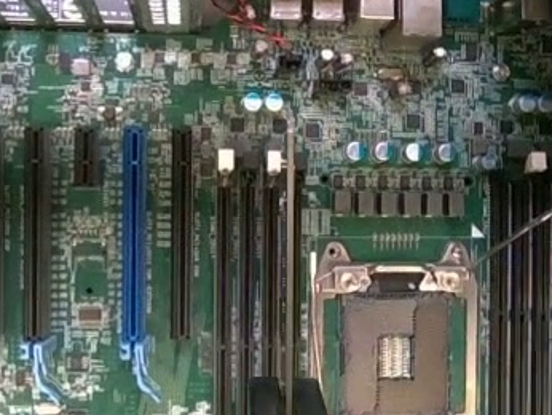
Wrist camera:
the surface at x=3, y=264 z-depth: 10 inches.
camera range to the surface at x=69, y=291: 10 inches.
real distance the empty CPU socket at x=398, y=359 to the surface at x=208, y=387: 3 inches.
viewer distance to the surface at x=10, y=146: 10 inches.
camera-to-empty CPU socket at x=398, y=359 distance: 11 inches.
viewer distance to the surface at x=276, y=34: 11 inches.
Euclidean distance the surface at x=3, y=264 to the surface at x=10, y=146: 2 inches.
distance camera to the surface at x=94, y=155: 10 inches.
